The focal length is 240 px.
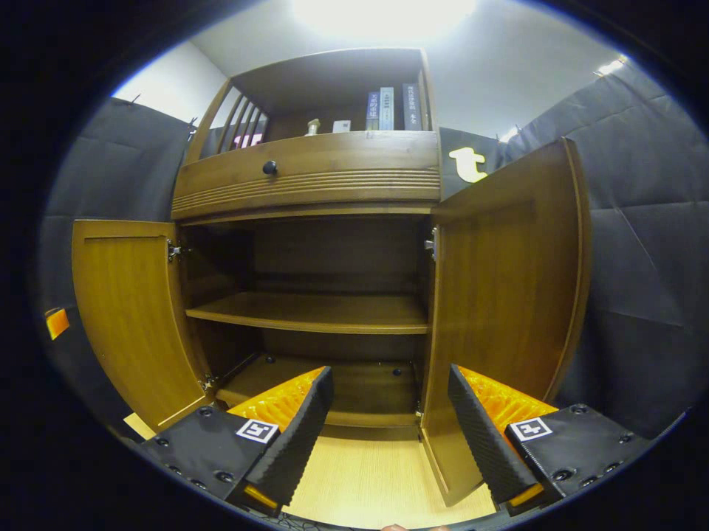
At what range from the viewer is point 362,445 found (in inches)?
18.71

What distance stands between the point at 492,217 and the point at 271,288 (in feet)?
2.563

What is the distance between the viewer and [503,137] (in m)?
1.063

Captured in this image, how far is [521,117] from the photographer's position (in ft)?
3.176

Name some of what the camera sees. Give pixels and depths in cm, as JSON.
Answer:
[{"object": "bare shelf", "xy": [315, 313], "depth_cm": 48.2}, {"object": "dark knob", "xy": [269, 166], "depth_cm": 36.4}]

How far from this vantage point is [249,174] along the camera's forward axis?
15.31 inches

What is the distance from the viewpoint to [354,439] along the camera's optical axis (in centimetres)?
50.3

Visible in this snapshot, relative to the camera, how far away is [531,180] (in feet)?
0.348

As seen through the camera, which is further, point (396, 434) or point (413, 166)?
point (396, 434)

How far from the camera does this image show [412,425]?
17.36 inches

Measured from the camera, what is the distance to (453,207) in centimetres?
26.4

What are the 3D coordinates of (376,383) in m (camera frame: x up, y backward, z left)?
(-0.417, -0.651, -0.055)

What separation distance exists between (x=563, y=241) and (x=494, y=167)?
1.364 meters

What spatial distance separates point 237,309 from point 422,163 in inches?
20.27

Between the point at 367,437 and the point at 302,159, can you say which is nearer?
the point at 302,159

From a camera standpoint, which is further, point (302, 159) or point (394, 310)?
point (394, 310)

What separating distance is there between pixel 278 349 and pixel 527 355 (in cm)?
91.3

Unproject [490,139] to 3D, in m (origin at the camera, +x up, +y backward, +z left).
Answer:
(0.901, -1.090, -0.797)
